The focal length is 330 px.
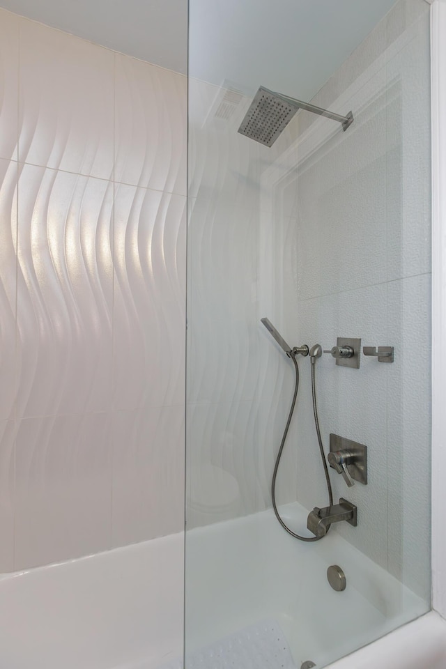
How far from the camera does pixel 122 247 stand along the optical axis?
1.25 meters

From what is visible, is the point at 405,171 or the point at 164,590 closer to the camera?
the point at 405,171

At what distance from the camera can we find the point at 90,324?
1.20 metres

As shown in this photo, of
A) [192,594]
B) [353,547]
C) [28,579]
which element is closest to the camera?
[192,594]

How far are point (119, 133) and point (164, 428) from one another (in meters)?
1.16

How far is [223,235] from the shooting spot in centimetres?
84

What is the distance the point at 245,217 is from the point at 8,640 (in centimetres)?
146

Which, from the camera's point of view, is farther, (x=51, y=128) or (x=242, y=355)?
(x=51, y=128)

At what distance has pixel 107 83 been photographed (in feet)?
4.08

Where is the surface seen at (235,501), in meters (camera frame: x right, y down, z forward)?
(0.03, 0.43, 0.85)

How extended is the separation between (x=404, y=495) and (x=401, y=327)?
0.44 meters

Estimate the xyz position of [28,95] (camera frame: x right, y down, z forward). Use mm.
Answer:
(-673, -827, 1131)

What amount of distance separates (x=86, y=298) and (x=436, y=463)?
3.91 feet

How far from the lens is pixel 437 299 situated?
834mm

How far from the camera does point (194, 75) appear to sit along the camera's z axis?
783mm

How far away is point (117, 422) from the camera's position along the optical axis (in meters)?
1.24

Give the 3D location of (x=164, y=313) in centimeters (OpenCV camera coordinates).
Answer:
(-23, -9, 131)

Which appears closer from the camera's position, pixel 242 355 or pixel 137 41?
pixel 242 355

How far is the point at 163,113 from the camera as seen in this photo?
133cm

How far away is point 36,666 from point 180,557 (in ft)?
1.70

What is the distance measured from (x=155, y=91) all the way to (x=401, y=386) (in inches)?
55.9

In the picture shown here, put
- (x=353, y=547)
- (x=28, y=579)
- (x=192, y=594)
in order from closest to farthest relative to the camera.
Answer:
(x=192, y=594) < (x=353, y=547) < (x=28, y=579)

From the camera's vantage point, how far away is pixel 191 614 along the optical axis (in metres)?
0.74
